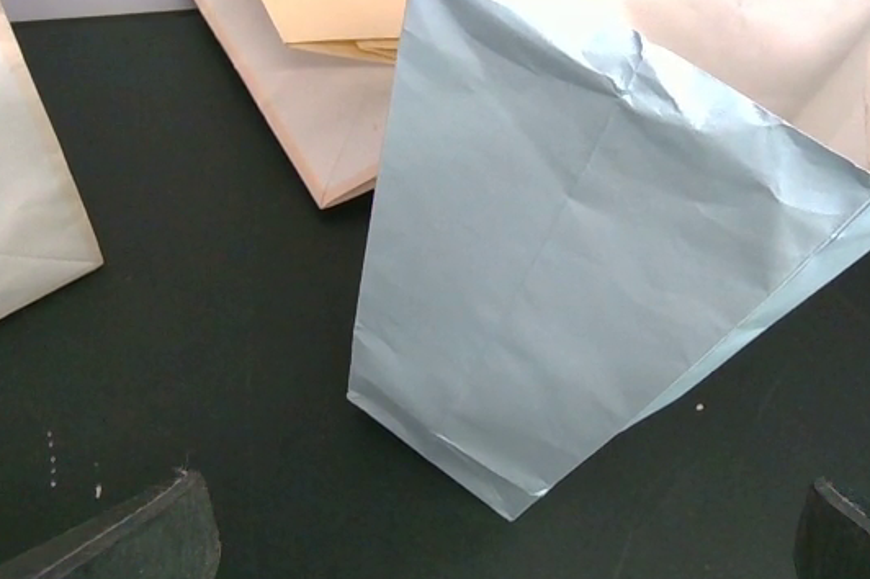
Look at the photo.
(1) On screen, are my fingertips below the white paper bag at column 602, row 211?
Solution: yes
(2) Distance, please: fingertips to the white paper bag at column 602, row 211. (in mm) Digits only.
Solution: 93
